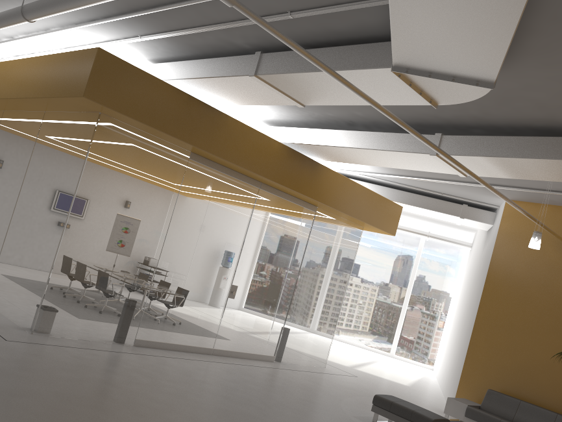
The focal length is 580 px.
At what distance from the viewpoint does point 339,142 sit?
957 cm

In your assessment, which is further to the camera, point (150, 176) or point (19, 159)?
point (19, 159)

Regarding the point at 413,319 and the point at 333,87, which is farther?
the point at 413,319

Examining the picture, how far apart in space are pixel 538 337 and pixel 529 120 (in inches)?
206

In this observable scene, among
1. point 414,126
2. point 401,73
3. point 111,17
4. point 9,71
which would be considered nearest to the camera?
point 401,73

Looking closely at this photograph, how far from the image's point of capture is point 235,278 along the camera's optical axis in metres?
10.6

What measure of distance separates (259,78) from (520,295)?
23.4ft

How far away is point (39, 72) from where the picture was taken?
874 cm

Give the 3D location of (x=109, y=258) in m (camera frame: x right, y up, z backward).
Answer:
(-2.60, -0.72, -8.63)

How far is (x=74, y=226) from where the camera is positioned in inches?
322

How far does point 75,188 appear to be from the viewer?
26.7 feet

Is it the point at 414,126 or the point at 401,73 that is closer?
the point at 401,73

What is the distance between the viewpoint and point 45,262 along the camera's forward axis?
8.15 m

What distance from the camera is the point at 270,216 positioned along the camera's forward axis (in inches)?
433

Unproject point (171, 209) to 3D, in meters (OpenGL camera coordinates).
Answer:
(-1.78, 0.03, -9.33)

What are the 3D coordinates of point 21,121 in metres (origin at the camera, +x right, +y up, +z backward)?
(-4.59, 1.59, -10.11)

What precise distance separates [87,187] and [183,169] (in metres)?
1.69

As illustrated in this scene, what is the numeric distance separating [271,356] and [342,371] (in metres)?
2.29

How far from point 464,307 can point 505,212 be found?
360cm

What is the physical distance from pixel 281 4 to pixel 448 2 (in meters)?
2.19

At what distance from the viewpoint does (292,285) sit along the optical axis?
11.7m

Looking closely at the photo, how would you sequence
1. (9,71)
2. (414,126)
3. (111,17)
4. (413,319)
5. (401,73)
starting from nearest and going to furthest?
1. (401,73)
2. (111,17)
3. (414,126)
4. (9,71)
5. (413,319)

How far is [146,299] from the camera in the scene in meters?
9.21
